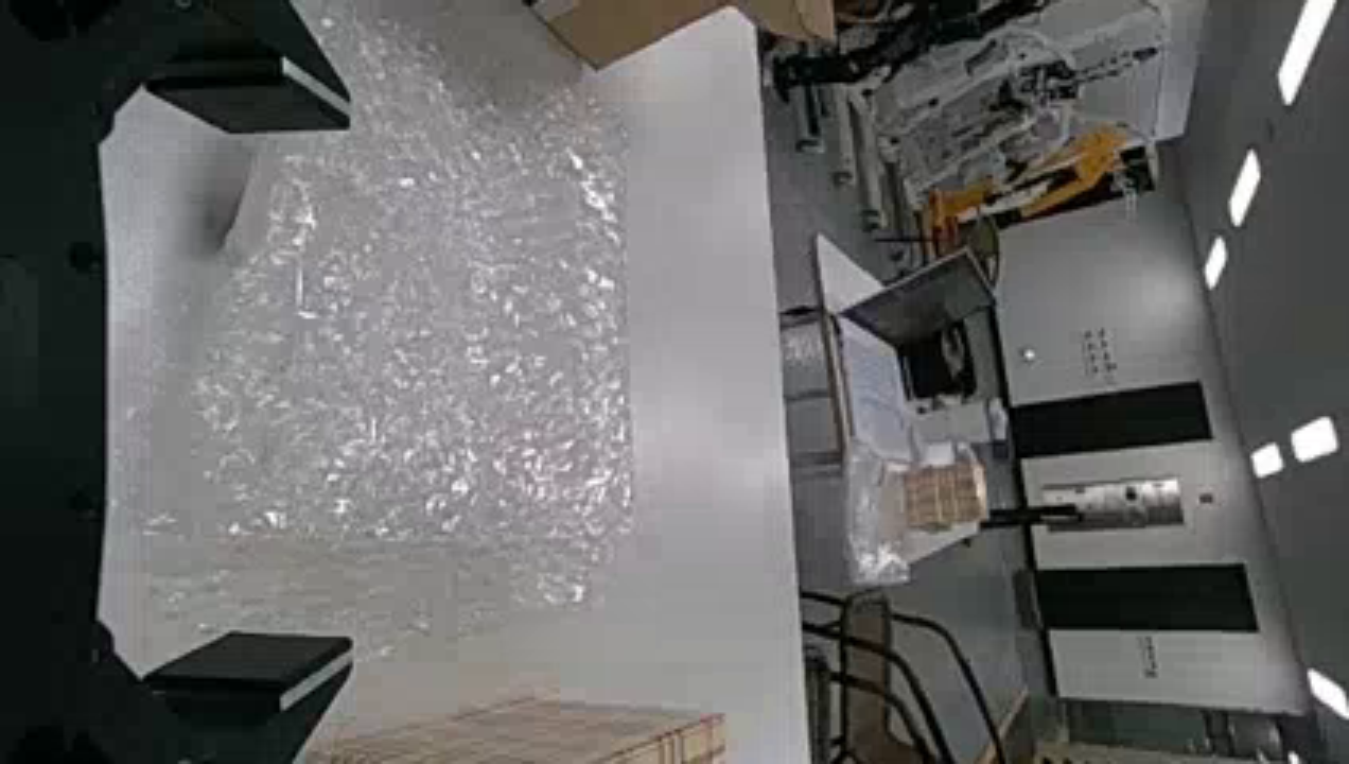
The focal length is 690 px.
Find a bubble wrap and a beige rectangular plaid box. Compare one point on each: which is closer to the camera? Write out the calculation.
Bubble wrap: at (396, 507), depth ~ 26.1 cm
Beige rectangular plaid box: at (526, 730), depth ~ 23.6 cm
Compare the depths: 23.6 < 26.1
Answer: beige rectangular plaid box
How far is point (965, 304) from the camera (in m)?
1.352
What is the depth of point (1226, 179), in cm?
687.3
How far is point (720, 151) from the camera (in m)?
0.628
